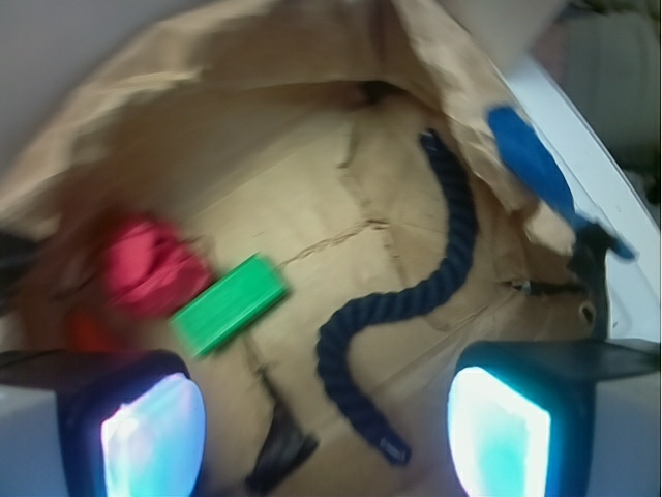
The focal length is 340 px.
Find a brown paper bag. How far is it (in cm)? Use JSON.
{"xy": [260, 62], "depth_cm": 16.9}
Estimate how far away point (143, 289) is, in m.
0.18
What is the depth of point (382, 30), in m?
0.15
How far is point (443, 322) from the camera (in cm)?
21.0
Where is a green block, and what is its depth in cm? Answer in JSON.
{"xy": [229, 304], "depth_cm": 19.8}
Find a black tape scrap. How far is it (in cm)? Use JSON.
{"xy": [280, 450], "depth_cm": 19.6}
